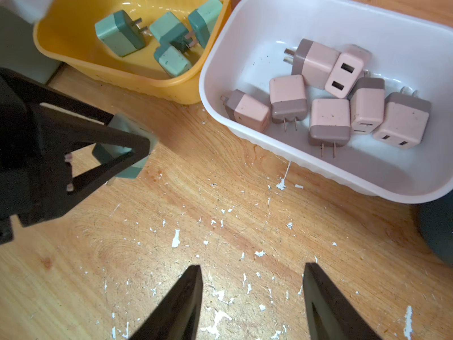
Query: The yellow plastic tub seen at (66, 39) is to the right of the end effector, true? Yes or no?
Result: no
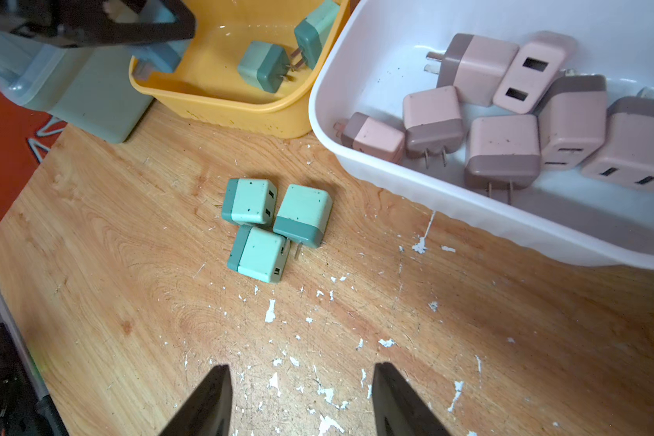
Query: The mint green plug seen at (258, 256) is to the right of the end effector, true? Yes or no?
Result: no
